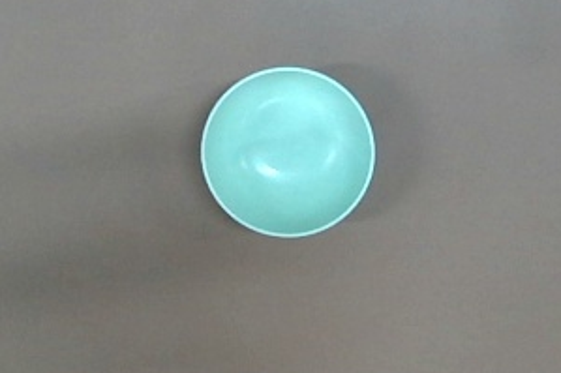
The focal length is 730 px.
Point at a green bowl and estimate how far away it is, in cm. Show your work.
Location: (288, 135)
Edges: (201, 152), (374, 152)
Apparent size = 374 − 201 = 173 px
Actual size ≈ 13.8 cm
Distance = focal length × actual size ÷ apparent size = 730 × 13.8 ÷ 173 = 58.2 cm
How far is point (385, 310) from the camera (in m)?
0.634
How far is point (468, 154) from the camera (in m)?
0.606
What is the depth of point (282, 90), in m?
0.589
